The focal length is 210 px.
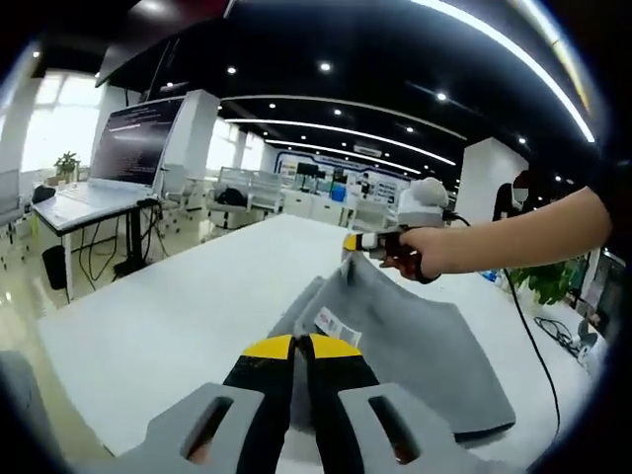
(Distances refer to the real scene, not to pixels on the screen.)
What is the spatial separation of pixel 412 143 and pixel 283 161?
351.1cm

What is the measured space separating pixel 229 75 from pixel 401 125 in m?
3.836

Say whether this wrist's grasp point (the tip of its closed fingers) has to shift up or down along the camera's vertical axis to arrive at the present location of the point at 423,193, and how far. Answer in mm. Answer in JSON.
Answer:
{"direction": "up", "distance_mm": 116}

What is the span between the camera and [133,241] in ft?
1.528

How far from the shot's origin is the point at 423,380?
0.625 feet

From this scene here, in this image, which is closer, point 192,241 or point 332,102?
point 192,241

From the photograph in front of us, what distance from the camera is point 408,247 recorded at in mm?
281

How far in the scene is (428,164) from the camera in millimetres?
4971

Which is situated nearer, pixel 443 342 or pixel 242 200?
pixel 443 342

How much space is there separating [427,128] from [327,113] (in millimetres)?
2354

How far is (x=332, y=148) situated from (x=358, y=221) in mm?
3241

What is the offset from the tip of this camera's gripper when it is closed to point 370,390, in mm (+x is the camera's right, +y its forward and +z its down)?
(24, -67, 3)

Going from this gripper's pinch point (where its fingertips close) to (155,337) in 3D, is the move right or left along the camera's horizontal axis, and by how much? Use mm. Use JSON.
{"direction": "left", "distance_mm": 182}

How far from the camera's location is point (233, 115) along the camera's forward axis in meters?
4.831

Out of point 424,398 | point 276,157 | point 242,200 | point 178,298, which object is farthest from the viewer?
point 276,157

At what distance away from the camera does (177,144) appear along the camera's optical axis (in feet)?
10.728

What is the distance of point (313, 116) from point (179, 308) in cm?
545.7

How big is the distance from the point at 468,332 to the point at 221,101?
5.577 metres

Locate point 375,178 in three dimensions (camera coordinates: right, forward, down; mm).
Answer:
(1752, 5216, -1645)

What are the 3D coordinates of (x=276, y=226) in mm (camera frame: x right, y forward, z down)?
(-134, 845, -55)

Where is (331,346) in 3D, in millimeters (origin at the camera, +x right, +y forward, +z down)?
(11, 94, 53)

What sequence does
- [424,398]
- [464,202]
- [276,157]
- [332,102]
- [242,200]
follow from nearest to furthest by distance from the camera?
[424,398], [242,200], [464,202], [332,102], [276,157]

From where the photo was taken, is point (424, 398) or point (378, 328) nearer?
point (424, 398)

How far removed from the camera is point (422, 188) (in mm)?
258

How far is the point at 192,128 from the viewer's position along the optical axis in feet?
10.576

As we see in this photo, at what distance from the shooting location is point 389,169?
202.60 inches

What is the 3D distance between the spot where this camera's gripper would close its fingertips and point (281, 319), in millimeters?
175
